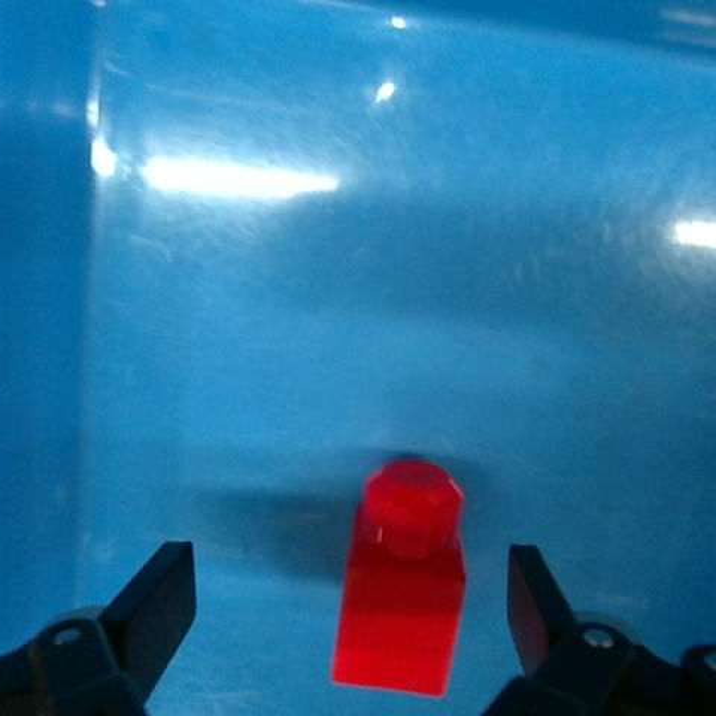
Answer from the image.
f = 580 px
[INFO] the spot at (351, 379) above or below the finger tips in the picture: above
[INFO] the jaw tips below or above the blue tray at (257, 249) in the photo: below
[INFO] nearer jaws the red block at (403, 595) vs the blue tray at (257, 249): the red block
